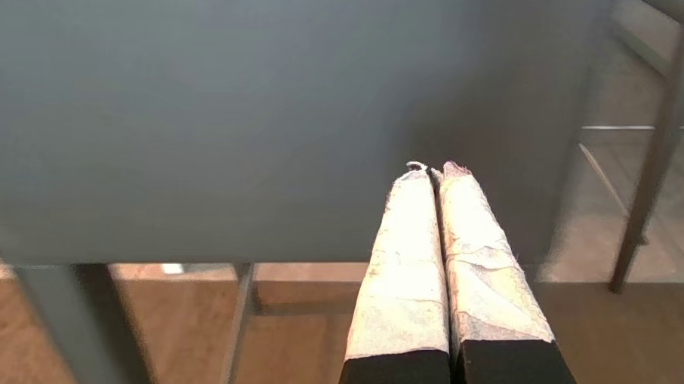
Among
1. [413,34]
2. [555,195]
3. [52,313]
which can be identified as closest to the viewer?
[413,34]

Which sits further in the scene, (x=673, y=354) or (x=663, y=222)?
(x=663, y=222)

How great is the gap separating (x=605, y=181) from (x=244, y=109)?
52.39 inches

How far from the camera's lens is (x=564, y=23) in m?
0.22

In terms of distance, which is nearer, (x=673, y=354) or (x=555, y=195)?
(x=555, y=195)

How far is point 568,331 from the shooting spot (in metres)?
0.92

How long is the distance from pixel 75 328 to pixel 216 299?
2.213 ft

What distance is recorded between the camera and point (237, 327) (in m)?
0.83

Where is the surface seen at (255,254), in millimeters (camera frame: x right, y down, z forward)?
(-55, 41, 328)

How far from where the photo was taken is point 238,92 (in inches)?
10.20

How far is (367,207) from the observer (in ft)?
0.98

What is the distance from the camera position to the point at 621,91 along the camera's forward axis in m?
1.81

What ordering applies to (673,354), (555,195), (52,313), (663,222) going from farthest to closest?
(663,222) > (673,354) > (52,313) > (555,195)

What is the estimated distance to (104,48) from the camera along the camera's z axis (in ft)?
0.83

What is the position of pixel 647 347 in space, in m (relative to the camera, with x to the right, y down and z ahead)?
(0.584, 0.297, 0.877)

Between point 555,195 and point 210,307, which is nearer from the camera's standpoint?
point 555,195

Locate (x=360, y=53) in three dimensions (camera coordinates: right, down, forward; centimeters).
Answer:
(1.0, -6.7, 24.1)

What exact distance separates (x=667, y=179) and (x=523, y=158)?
1.34 m

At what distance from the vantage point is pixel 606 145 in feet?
4.88

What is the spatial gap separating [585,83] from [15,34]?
0.28 meters

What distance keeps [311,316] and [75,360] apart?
62.2cm

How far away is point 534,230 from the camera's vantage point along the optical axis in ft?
0.98

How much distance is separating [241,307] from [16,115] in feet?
2.18
